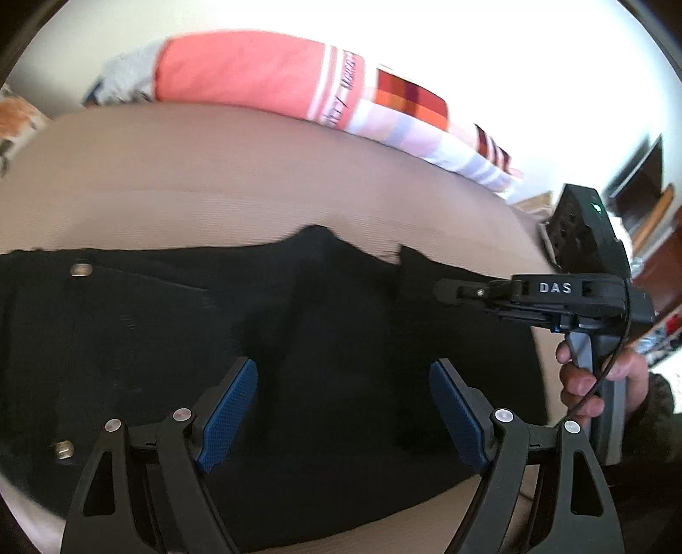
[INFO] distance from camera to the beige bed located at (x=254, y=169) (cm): 29.0
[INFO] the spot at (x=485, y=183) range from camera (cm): 62.2
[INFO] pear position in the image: not in frame
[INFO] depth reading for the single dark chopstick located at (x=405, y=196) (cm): not in frame
